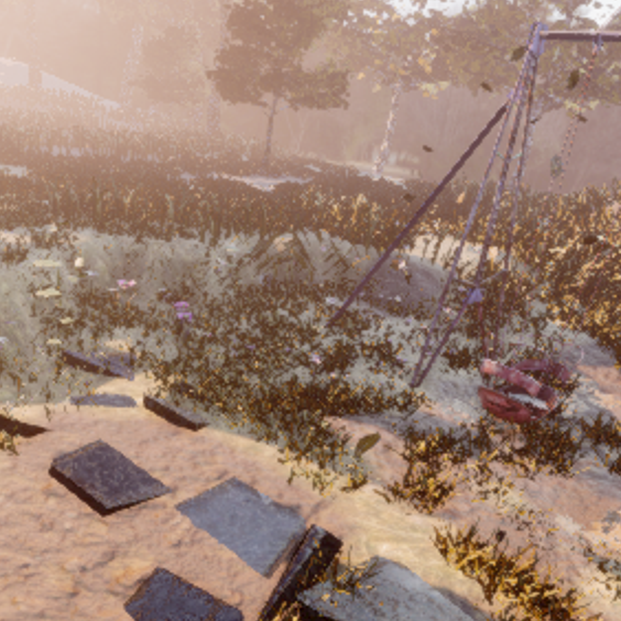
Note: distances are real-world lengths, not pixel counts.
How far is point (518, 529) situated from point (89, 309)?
34.7ft

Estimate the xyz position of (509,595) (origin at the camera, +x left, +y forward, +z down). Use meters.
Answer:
(-2.09, 7.19, 3.03)

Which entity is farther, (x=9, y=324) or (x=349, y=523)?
(x=9, y=324)

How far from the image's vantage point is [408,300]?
767 inches

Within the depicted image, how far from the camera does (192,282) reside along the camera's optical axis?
1780 centimetres

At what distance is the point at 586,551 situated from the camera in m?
8.92

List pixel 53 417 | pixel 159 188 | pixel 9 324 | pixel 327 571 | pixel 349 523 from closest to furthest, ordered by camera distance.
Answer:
pixel 327 571 < pixel 349 523 < pixel 53 417 < pixel 9 324 < pixel 159 188

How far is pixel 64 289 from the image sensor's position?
15.6 meters

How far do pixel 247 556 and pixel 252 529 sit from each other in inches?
19.3

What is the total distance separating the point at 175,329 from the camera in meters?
15.0

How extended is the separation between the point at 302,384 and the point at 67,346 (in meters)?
4.47

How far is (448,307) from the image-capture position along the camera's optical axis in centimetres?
1919

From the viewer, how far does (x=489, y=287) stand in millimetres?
20072

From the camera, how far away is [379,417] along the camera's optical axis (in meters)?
11.9

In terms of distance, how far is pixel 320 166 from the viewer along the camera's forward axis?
48.0 metres

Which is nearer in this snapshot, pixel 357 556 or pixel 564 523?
pixel 357 556

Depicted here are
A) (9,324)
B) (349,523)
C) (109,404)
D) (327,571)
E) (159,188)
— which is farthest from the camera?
(159,188)

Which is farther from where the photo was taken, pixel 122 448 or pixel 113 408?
pixel 113 408

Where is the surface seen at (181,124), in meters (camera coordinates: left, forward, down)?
(12.57, 70.47, -17.00)

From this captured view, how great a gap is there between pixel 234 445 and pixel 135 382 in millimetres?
2741

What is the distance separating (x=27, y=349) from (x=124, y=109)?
6602cm

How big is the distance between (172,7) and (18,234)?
179 feet

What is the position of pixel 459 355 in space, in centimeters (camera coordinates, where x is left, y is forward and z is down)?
(-301, 1483, 105)
